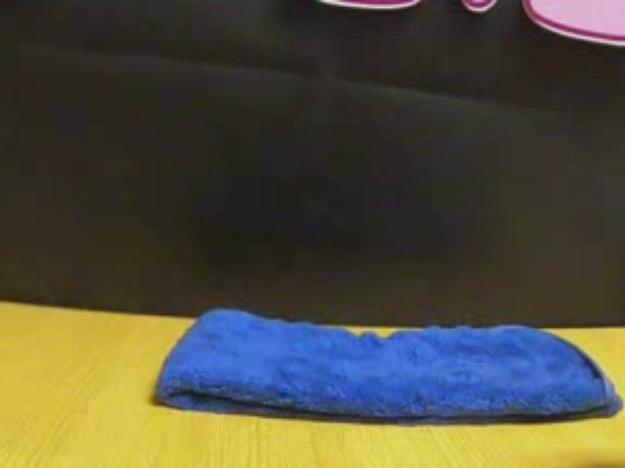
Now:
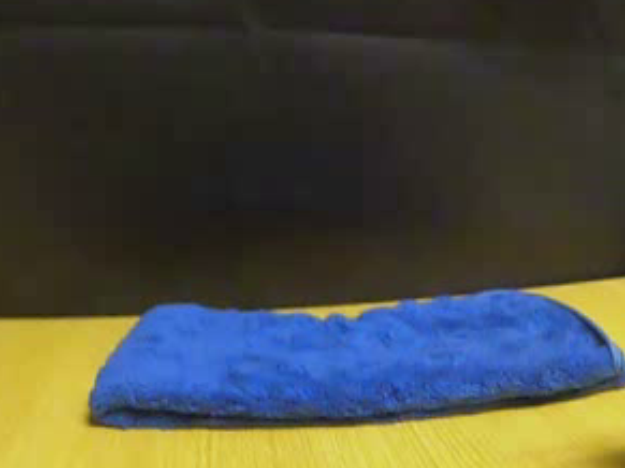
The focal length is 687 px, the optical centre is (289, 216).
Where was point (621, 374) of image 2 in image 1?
[610, 404]
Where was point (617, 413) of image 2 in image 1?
[603, 436]
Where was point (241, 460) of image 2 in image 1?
[286, 447]
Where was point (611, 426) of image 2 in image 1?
[596, 446]
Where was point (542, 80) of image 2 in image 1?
[573, 143]
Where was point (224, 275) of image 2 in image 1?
[273, 289]
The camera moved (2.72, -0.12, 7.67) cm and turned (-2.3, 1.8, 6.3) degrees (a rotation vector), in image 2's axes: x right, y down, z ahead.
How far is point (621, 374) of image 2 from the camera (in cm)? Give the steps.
Same point in image 1: (610, 404)
Lens distortion: too large to triangulate
Depth by eye ≈ 41.1 cm
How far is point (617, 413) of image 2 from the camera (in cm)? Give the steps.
Same point in image 1: (603, 436)
Lens distortion: too large to triangulate
Depth by eye ≈ 37.6 cm
